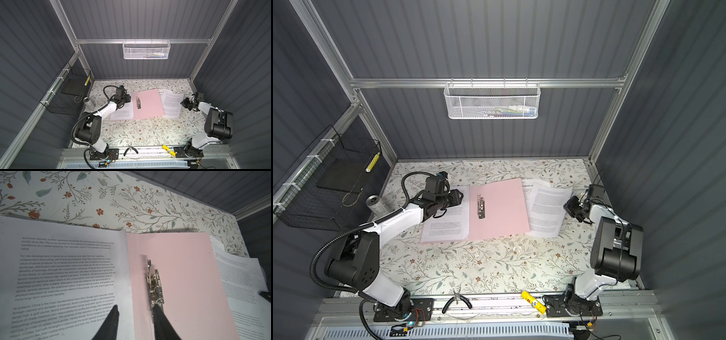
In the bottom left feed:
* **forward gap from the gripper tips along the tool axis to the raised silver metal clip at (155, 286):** 10.3 cm
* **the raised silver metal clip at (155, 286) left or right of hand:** Right
